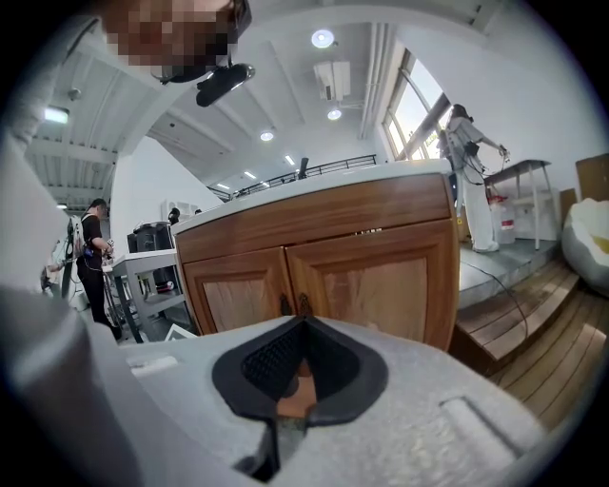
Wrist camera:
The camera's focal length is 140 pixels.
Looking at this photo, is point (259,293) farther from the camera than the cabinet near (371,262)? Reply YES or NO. YES
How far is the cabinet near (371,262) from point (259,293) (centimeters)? 20.4 cm
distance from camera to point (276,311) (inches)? 9.6 in
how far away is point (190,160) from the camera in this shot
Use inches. 168.9 in
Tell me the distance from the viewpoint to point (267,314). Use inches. 10.0 in
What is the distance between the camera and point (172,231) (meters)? 0.286 m
